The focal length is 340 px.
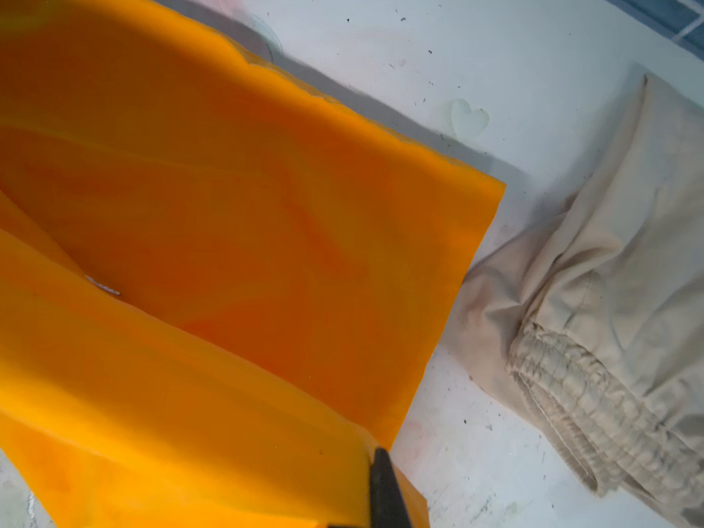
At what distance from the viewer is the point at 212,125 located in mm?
271

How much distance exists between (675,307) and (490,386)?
0.462ft

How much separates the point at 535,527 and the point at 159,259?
0.356m

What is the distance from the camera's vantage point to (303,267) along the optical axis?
263 mm

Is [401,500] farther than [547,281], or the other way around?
[547,281]

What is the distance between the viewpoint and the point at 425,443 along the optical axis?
0.870 feet

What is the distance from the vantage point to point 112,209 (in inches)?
10.25

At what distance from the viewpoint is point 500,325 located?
0.829 feet

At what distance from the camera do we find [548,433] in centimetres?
25.7

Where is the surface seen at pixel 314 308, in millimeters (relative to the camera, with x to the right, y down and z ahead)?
(-28, 33, 259)

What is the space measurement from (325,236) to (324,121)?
0.279ft

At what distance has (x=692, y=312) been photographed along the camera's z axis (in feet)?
0.767

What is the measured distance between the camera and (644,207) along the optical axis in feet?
0.776

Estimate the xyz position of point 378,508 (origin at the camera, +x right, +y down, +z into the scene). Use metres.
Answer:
(0.006, 0.048, 0.070)

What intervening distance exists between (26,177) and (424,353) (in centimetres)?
32.5

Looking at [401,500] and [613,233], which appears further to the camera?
[613,233]

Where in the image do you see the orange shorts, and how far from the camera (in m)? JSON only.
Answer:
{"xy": [188, 220], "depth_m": 0.263}

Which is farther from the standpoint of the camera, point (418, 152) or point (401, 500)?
point (418, 152)
